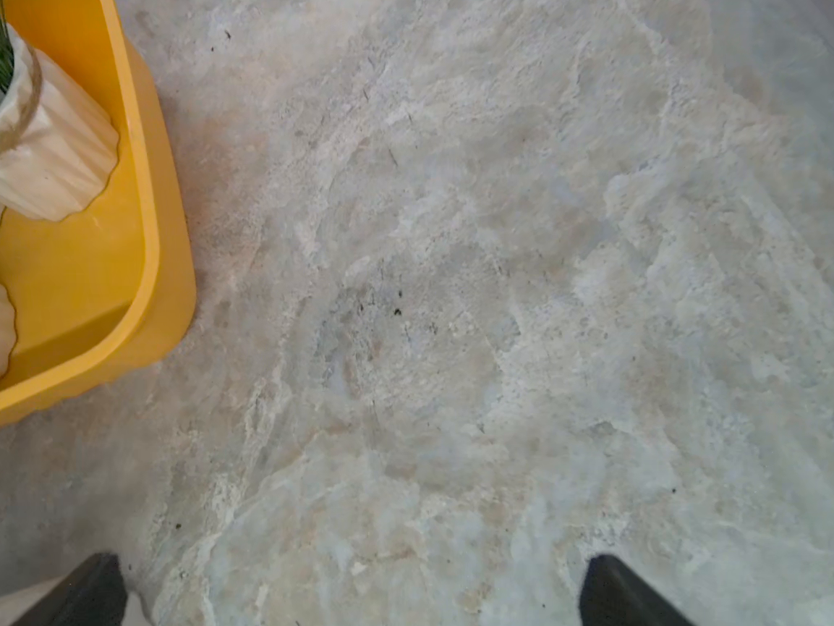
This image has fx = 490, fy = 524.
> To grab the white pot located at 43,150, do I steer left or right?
Left
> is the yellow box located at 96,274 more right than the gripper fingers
No
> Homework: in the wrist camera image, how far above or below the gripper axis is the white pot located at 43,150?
3.0 centimeters up
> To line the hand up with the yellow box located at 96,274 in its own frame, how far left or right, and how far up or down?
19.0 centimeters left, 5.1 centimeters down
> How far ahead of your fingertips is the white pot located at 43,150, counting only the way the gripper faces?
About 25.5 centimeters
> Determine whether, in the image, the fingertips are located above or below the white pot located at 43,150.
Below
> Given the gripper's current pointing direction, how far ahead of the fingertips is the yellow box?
About 25.7 centimeters
